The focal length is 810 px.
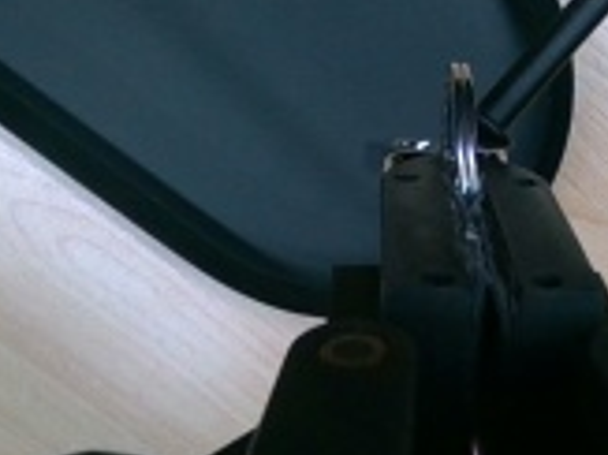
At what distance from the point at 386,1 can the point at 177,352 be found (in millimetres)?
152

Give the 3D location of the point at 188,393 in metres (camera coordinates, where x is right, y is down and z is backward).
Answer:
(-0.043, 0.063, -0.318)

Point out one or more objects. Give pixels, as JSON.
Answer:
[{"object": "slim peg", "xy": [580, 31]}, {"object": "thin metal ring", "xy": [460, 124]}]

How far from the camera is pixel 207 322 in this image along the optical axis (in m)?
0.313

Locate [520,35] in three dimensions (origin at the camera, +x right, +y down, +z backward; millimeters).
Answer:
(77, -69, -281)

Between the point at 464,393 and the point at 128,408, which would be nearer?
the point at 464,393

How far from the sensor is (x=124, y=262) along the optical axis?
31.1 cm

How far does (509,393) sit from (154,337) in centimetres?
24.7

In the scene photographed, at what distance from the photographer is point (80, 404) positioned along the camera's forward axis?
0.322 m

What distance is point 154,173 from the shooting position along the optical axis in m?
0.303

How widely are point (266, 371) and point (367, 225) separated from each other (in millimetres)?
68

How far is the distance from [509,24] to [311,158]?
0.086 m

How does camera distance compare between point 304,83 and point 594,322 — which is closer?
point 594,322

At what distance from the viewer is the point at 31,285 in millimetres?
315

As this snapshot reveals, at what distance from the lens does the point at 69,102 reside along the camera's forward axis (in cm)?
30.1

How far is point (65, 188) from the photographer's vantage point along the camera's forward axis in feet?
1.009

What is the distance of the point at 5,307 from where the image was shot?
318 mm

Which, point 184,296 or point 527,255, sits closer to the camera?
point 527,255
